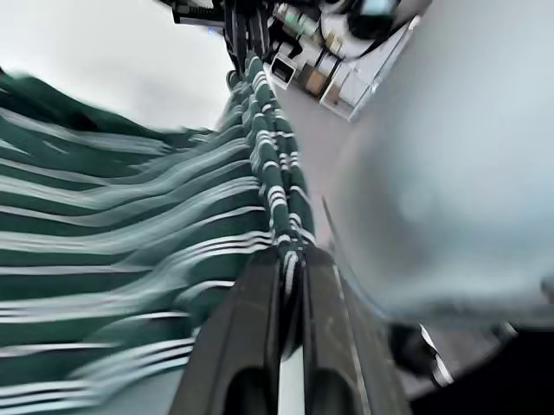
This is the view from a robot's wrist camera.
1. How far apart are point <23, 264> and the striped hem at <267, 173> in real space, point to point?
distance from point <23, 264> to the striped hem at <267, 173> is roughly 14.1 centimetres
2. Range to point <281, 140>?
Point <281, 140> has a depth from the camera of 11.7 centimetres.
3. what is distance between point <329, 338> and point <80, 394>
Straight-line distance, point <329, 338> to point <80, 394>: 12.1 centimetres.
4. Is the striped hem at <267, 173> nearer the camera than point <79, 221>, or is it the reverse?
For the striped hem at <267, 173> versus point <79, 221>, closer to the camera is the striped hem at <267, 173>.
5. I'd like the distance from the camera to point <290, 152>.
The photo places point <290, 152> at a depth of 11.2 centimetres.
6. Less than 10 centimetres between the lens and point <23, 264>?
no
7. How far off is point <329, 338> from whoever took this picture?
Relative to the camera, point <329, 338> sits at a depth of 5.7 centimetres.
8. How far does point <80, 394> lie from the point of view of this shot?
Seen from the camera, point <80, 394> lies at a depth of 11.2 centimetres.
